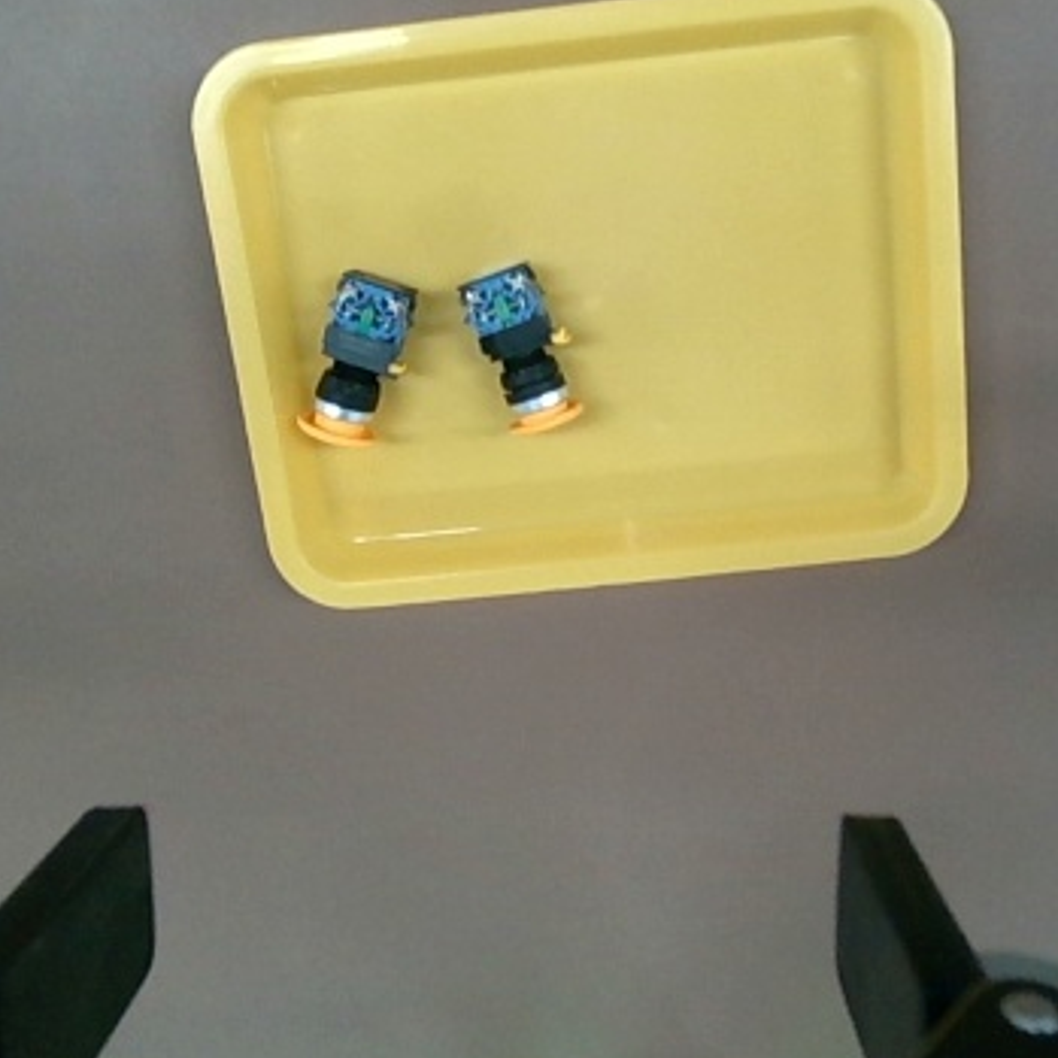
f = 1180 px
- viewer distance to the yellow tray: 55.8 centimeters
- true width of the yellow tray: 33.6 centimeters
